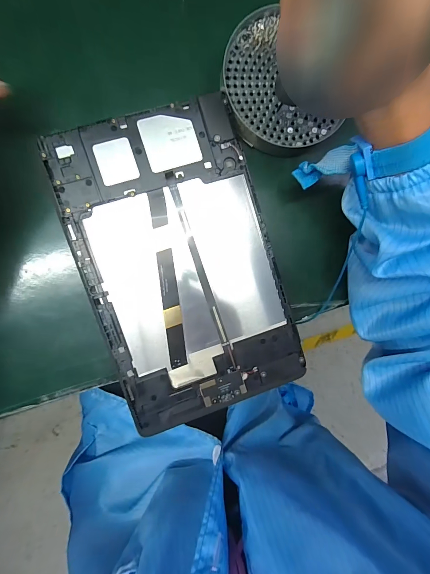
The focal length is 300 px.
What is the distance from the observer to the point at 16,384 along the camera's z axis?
0.26 meters

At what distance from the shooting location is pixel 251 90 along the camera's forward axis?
0.25 metres

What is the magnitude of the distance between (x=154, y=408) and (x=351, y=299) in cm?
19.9

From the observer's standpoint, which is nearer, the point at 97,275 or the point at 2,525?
the point at 97,275

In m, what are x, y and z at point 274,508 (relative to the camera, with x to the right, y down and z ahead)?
(0.046, 0.170, 0.227)

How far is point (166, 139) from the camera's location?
23.3 cm

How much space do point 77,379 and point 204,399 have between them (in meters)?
0.11

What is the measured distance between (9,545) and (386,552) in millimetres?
1280

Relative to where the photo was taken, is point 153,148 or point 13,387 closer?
point 153,148

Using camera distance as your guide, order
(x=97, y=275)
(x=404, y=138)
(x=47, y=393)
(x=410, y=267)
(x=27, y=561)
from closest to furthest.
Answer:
(x=404, y=138) < (x=410, y=267) < (x=97, y=275) < (x=47, y=393) < (x=27, y=561)

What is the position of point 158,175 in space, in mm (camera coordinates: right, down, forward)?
(-45, -89, 234)

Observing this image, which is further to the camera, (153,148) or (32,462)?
(32,462)

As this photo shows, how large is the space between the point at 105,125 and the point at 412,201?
0.23 m

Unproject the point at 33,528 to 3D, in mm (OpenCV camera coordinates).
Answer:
(-602, 798, 976)

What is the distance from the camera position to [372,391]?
27.9 cm

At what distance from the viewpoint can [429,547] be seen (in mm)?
196

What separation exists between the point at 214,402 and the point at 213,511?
0.08m

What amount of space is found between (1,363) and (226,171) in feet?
0.84

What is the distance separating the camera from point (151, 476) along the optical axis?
0.34 metres

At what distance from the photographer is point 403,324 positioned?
0.24 meters

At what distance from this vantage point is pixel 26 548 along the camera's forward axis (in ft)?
3.19

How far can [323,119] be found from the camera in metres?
0.27

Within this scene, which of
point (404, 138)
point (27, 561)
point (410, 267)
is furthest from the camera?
point (27, 561)
